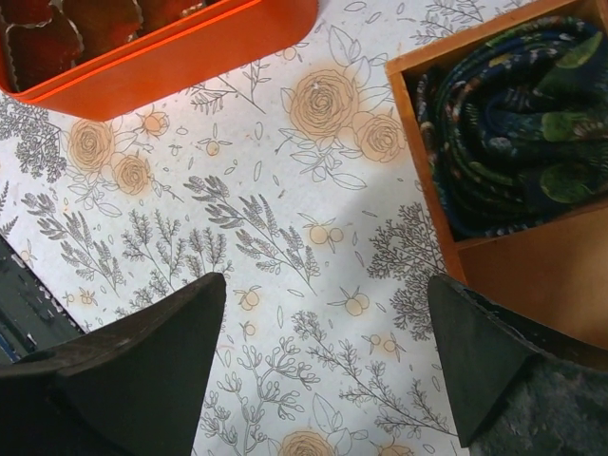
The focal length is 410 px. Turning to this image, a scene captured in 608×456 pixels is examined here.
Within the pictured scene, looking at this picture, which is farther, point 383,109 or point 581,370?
point 383,109

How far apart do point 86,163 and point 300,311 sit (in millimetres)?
188

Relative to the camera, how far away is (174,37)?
214 millimetres

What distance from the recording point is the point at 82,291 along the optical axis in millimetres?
308

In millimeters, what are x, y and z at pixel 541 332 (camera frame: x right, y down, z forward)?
(52, 23, 86)

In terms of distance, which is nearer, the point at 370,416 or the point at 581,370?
the point at 581,370

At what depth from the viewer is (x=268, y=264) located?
10.25 inches

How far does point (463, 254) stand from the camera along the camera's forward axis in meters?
0.219

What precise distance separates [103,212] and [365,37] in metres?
0.213

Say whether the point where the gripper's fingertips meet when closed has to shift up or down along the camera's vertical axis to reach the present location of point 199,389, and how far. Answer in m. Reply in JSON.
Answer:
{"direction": "down", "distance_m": 0.027}

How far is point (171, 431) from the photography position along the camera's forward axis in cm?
10.2

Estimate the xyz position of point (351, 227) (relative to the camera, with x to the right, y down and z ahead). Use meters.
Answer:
(0.028, 0.000, 0.243)

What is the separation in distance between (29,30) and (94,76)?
6.5 centimetres

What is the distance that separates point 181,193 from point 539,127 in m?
0.214

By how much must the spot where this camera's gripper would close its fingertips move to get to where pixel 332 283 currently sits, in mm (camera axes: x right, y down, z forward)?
(10, 13, 98)

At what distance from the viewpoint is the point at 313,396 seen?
0.834 feet

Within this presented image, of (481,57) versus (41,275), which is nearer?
(481,57)

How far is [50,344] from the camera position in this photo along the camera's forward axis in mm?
319

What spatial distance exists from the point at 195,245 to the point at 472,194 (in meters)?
0.179

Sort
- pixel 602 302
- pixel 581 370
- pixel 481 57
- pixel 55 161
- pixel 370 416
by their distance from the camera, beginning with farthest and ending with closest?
pixel 55 161, pixel 370 416, pixel 602 302, pixel 481 57, pixel 581 370

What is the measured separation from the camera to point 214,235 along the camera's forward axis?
272mm

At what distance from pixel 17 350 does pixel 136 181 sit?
0.559 ft

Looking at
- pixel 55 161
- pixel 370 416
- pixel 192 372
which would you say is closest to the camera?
pixel 192 372

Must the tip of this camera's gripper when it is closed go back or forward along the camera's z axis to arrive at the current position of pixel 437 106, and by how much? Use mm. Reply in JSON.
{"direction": "forward", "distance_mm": 29}

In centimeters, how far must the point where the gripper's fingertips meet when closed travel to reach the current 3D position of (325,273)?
10.0

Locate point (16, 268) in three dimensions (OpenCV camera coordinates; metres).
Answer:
(-0.221, 0.031, 0.327)

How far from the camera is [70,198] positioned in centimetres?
30.9
